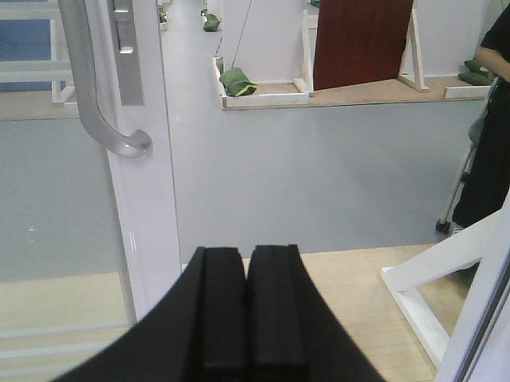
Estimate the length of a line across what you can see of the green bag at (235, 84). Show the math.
Real span ≈ 19.2 cm
Endpoints: (227, 94), (245, 75)
Span in pixels = √((245 − 227)² + (94 − 75)²) = 26 px
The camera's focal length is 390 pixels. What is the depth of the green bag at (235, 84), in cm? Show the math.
Depth = focal length × real span / span in pixels = 390 × 19.2 / 26 = 288.0 cm
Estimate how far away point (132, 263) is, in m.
0.583
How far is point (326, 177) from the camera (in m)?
1.920
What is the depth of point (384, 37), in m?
3.057
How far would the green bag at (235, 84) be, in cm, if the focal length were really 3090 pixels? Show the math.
Depth = focal length × real span / span in pixels = 3090 × 19.2 / 26 = 2281.8 cm
